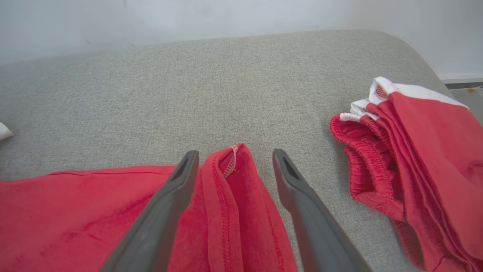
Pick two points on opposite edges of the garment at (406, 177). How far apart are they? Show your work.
Real size ≈ 14.2 cm
Edges: (406, 85), (406, 253)
Apparent size = 253 - 85 = 168 px
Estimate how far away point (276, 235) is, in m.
0.138
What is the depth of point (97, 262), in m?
0.133
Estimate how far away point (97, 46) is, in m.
0.398
